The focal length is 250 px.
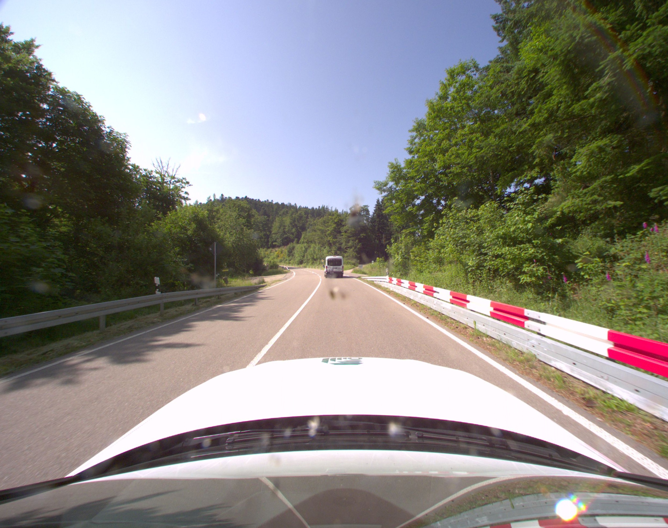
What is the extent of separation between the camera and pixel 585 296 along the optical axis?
231 inches

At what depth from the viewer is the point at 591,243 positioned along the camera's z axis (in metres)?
6.34

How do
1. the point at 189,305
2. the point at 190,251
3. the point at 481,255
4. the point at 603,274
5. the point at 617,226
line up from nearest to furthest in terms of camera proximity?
1. the point at 603,274
2. the point at 617,226
3. the point at 481,255
4. the point at 189,305
5. the point at 190,251

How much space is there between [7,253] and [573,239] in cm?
1473

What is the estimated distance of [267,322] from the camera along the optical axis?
6749 mm

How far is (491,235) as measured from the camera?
9.11m

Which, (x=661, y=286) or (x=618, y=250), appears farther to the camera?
(x=618, y=250)

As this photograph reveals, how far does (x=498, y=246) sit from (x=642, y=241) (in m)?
2.89

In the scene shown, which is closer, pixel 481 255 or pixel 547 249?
pixel 547 249

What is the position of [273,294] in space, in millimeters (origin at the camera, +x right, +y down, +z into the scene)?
(-3511, 1708, 13446)

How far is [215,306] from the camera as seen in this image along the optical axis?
9.99m

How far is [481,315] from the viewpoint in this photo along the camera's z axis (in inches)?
253

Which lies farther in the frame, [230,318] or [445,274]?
[445,274]

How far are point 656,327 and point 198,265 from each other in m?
27.2

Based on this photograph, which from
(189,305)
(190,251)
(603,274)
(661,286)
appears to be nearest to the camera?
(661,286)

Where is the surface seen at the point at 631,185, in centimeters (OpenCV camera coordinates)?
(780, -203, 667)

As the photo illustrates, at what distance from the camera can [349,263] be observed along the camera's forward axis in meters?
77.3

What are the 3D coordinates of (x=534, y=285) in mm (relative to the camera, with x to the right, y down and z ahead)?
(5617, 648, 7173)

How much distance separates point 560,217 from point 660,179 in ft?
8.57

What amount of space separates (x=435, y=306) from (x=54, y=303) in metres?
11.1

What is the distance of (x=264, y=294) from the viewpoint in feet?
45.5

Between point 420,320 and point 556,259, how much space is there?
4.08 meters

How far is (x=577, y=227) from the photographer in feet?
25.3
